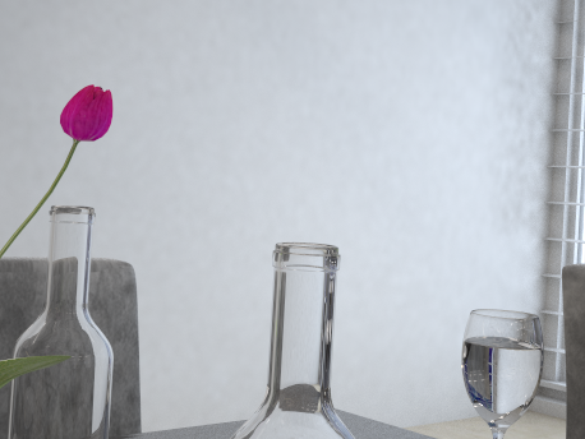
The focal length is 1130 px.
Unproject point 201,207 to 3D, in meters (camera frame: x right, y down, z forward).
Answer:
(-0.27, -0.04, 3.31)

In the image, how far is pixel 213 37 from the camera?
3293 mm

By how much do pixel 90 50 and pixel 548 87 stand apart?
2.01m

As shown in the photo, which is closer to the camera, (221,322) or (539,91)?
(221,322)

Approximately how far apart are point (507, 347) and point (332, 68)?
293 cm

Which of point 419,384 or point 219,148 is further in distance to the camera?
point 419,384

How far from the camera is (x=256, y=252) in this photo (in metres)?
3.45

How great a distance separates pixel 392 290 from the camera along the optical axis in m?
3.85

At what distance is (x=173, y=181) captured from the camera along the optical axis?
3240 millimetres

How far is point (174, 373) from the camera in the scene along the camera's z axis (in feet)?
10.8

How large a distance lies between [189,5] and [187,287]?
816mm

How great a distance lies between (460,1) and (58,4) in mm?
1595

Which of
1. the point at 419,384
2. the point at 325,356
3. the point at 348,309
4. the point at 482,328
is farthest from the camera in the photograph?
the point at 419,384

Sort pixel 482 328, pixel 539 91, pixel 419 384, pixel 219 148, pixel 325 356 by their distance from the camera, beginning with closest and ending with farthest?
1. pixel 325 356
2. pixel 482 328
3. pixel 219 148
4. pixel 419 384
5. pixel 539 91

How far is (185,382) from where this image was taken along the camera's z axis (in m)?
3.32

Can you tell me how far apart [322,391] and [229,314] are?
3030 mm

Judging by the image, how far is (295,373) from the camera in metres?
0.39

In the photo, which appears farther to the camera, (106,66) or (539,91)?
(539,91)

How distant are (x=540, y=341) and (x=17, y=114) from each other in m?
2.37

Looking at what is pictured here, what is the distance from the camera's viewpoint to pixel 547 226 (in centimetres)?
437

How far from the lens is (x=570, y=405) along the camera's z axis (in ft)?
4.70

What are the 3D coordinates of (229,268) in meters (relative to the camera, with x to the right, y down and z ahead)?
(-0.19, 0.14, 3.39)

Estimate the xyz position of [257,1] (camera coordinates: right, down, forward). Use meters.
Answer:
(-0.11, -0.66, 3.39)
